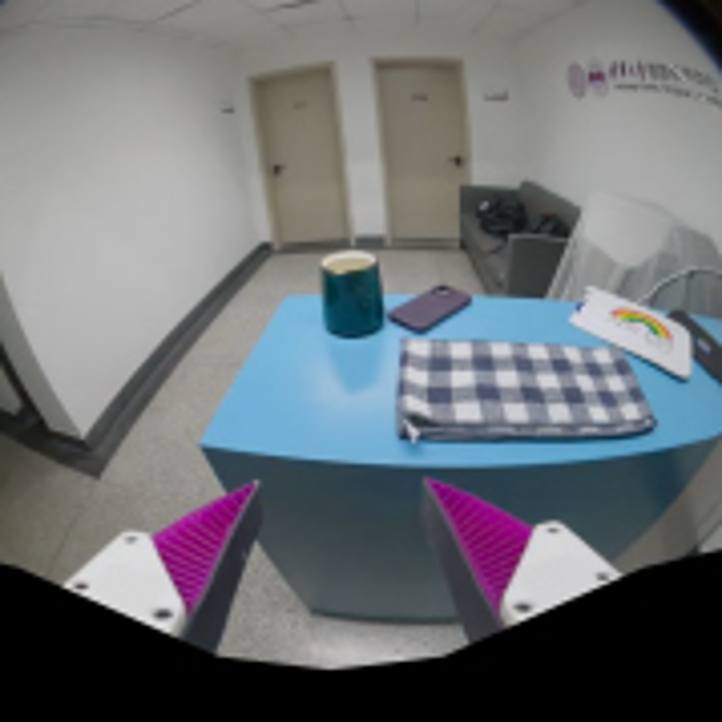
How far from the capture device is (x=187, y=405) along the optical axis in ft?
6.066

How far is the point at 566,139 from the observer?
7.016 feet

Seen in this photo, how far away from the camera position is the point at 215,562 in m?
0.087

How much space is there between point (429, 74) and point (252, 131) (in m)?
2.074

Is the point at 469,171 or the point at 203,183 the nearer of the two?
the point at 203,183

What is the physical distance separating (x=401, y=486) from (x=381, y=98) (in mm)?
3933

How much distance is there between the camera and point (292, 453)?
39.3 centimetres

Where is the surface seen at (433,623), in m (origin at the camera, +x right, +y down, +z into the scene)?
(0.256, 0.849, 0.884)

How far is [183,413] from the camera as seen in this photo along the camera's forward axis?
1793 millimetres

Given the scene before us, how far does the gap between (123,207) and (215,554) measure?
236.2 cm

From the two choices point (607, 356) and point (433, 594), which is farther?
point (433, 594)

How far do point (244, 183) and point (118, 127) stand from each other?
2.027m

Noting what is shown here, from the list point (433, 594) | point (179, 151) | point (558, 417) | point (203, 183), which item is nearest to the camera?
point (558, 417)

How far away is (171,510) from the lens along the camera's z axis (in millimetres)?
1266

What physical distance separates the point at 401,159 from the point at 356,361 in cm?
362.3

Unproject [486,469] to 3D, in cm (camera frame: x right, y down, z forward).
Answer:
(14.2, 12.2, 36.8)

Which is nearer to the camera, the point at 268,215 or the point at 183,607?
the point at 183,607

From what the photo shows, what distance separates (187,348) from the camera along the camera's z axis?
2.347 meters

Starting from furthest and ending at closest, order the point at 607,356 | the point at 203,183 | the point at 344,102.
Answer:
the point at 344,102 > the point at 203,183 > the point at 607,356

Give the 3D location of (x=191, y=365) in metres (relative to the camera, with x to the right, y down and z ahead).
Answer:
(-1.133, 0.032, 2.186)

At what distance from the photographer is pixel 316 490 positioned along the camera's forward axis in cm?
42.7

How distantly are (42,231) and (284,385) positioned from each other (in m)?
1.680

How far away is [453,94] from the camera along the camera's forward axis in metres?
2.883
